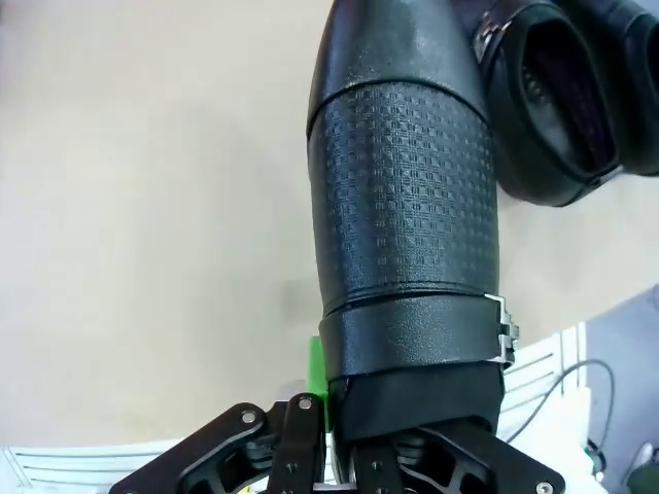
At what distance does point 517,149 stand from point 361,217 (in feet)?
0.541

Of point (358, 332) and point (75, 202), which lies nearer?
point (358, 332)

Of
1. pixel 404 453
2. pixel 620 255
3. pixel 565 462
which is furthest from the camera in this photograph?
pixel 565 462

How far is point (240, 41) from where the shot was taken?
25.3 cm

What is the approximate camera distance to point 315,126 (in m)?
0.117

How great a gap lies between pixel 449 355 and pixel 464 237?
3.4 cm

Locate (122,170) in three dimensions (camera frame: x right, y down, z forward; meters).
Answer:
(-0.167, -0.068, 0.264)

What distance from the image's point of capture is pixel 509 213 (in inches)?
10.96

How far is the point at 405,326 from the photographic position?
96mm

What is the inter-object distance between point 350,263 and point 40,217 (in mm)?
313

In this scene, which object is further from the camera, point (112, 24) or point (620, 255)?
point (620, 255)

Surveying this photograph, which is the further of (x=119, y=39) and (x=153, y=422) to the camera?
(x=153, y=422)

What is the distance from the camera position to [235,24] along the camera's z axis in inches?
9.84

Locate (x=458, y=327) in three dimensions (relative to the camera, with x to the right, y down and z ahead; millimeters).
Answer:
(35, 20, 97)

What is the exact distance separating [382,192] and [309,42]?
0.210m

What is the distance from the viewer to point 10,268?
0.887 feet

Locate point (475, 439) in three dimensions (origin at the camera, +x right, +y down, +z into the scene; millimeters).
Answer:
(38, 48, 84)

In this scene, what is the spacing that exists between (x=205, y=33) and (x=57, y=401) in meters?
0.377

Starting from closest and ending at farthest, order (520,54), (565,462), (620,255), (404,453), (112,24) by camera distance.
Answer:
1. (404,453)
2. (520,54)
3. (112,24)
4. (620,255)
5. (565,462)

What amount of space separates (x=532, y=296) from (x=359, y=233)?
25.1 cm

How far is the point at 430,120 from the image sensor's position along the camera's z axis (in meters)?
0.107

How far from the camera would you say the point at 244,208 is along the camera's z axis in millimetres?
271

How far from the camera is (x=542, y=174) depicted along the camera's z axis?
0.684 ft
